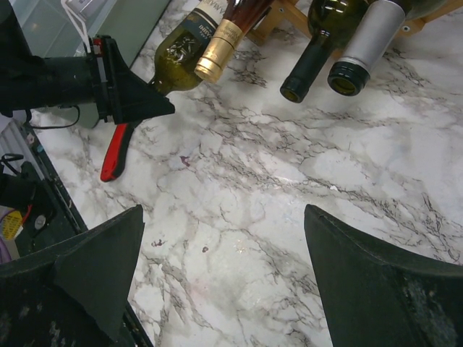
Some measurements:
gripper lateral delta to the wine bottle seen at 241,14: Right: 1.6 centimetres
depth reading for the wine bottle seen at 241,14: 29.5 centimetres
